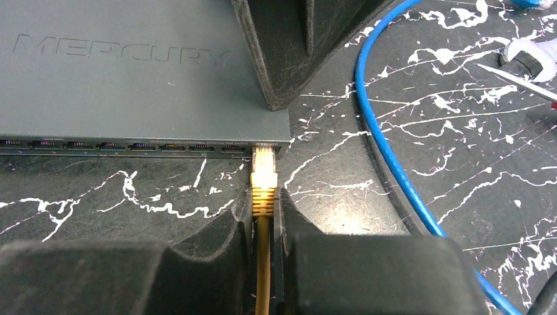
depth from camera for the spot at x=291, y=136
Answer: Around 17 centimeters.
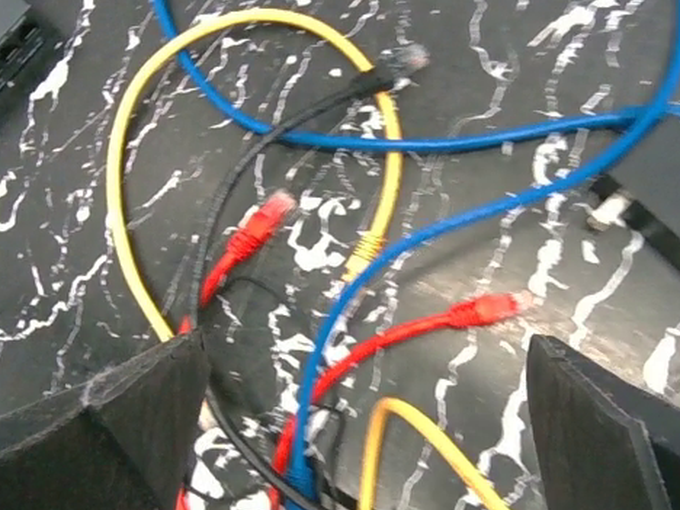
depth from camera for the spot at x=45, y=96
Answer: Around 38 centimeters.
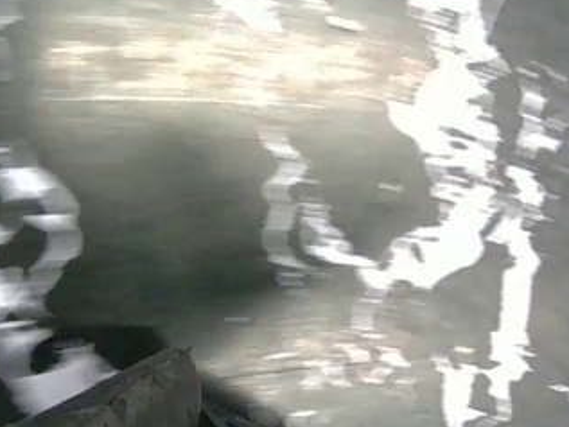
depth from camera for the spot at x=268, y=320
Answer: Around 17 centimeters.
